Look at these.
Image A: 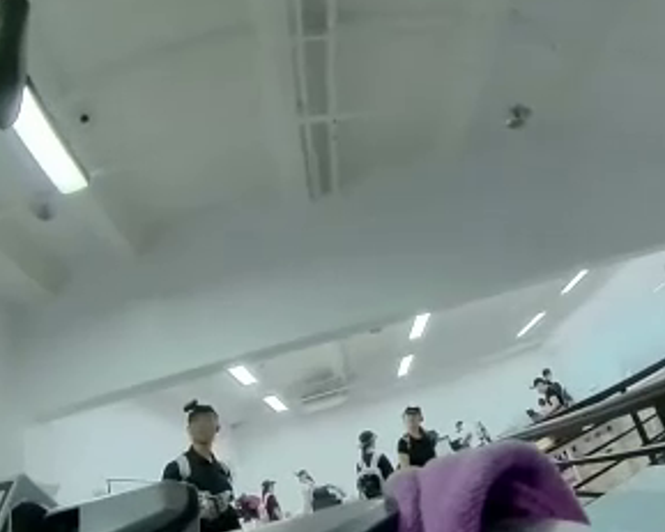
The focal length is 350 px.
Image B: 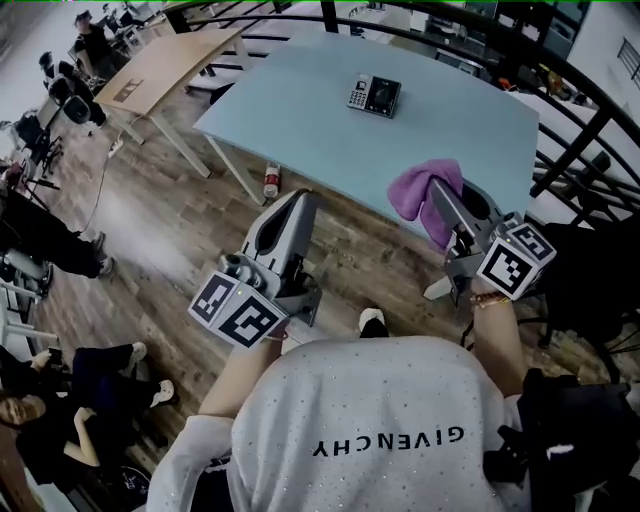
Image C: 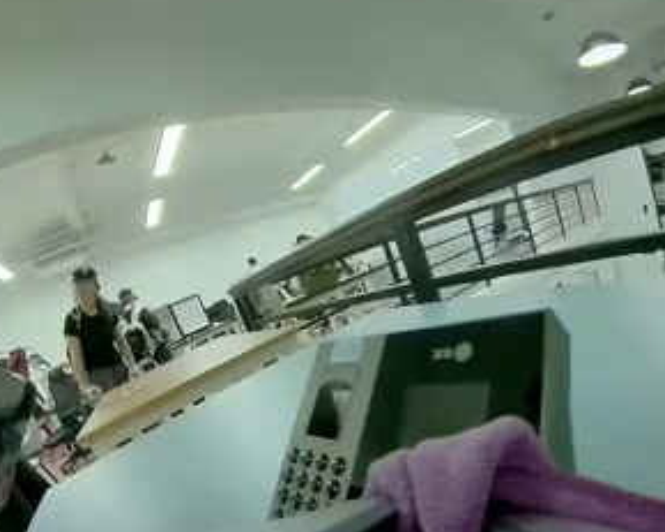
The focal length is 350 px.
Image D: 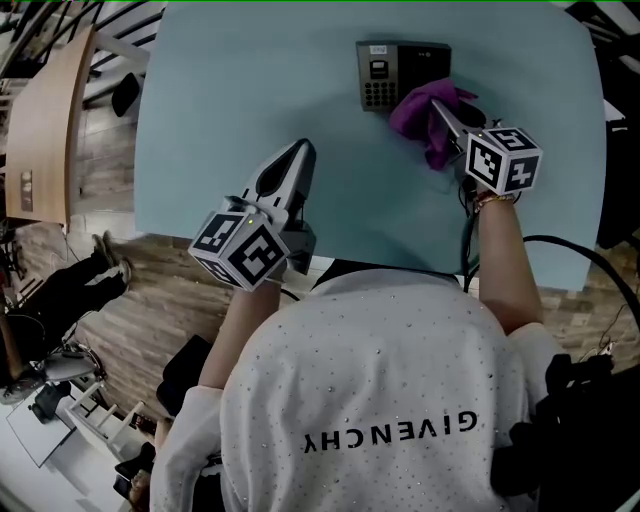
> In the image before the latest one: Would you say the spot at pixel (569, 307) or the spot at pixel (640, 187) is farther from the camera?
The spot at pixel (640, 187).
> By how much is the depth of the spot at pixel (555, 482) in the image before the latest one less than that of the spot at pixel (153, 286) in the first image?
8.8 feet.
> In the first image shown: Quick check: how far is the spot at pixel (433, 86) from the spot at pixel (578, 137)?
About 5.3 feet.
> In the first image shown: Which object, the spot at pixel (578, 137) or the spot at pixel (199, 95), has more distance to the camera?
The spot at pixel (578, 137).
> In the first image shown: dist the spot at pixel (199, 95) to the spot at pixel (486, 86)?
About 6.6 feet.
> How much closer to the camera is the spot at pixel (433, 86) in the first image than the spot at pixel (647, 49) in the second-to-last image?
2.6 feet.
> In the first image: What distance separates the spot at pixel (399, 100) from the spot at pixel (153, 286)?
About 7.6 feet.
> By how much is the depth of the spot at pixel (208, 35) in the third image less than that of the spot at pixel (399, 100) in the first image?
1.2 feet.
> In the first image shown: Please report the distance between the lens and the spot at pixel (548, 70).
About 7.5 feet.
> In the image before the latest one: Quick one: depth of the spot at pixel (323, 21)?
About 8.0 feet.
